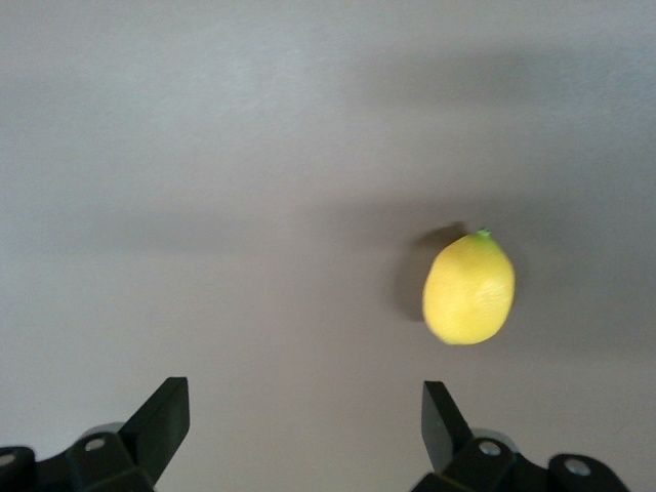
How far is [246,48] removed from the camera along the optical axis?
0.936 feet

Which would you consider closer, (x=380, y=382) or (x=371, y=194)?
(x=371, y=194)

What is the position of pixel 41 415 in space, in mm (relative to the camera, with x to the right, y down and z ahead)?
(-333, 190, 453)

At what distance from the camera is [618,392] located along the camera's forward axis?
1.209 feet

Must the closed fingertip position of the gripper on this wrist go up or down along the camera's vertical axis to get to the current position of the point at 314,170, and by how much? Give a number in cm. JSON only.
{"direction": "up", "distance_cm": 12.6}

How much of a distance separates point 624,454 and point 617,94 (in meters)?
0.35

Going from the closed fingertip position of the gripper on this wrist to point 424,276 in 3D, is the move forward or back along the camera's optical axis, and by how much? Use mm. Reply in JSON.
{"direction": "forward", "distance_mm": 178}

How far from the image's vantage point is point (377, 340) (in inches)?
14.63

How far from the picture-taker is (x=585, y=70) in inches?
10.66

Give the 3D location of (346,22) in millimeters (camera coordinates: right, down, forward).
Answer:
(11, -158, 273)

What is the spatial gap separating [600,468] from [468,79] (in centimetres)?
25.5

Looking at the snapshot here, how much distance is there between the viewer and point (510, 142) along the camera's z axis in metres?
0.29

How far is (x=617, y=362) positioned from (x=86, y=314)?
50.5 cm

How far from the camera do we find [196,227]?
0.34 metres

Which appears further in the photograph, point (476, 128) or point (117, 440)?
point (476, 128)

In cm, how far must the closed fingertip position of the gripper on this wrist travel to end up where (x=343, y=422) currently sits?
27.9

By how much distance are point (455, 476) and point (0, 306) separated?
0.47 metres

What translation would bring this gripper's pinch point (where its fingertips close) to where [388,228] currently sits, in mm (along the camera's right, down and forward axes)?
(58, -81, 164)

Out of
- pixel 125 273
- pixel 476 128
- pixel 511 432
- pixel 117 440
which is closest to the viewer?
pixel 117 440

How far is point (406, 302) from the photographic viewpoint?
1.159 ft

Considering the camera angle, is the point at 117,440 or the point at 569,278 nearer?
the point at 117,440

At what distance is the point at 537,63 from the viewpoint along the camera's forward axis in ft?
0.89

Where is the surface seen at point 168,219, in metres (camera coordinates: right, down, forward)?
(-0.141, -0.027, 0.343)

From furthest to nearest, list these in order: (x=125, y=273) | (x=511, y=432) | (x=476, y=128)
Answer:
1. (x=511, y=432)
2. (x=125, y=273)
3. (x=476, y=128)

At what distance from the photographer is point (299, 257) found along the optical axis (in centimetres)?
34.6

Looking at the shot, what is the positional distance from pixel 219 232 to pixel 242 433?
235 mm

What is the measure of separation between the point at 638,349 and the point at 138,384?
486 millimetres
